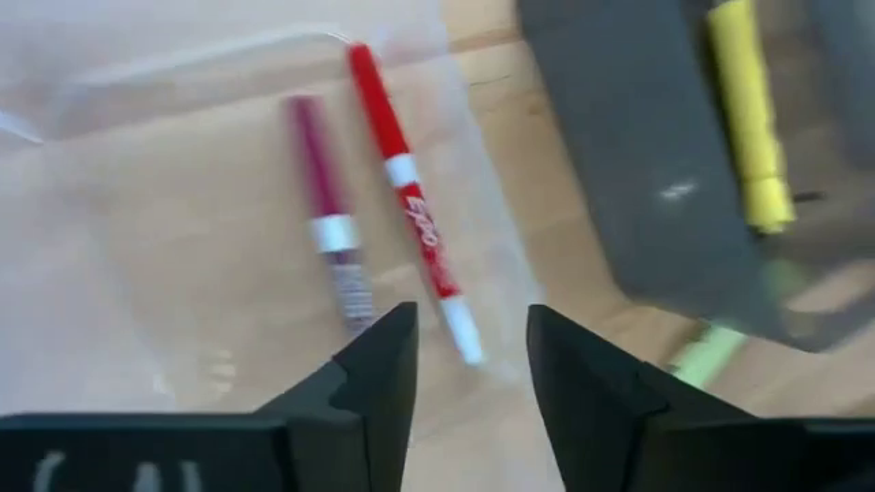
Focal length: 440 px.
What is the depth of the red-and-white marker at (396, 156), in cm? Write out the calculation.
True span ≈ 14.0 cm
Opposite edges: (355, 44), (474, 364)
Span in pixels = √((474 − 355)² + (364 − 44)²) = 341 px
Distance from the camera = focal length × true span / span in pixels = 440 × 14.0 / 341 = 18.1 cm
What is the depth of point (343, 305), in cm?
17.9
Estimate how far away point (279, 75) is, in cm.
17.3
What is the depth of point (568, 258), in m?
0.212
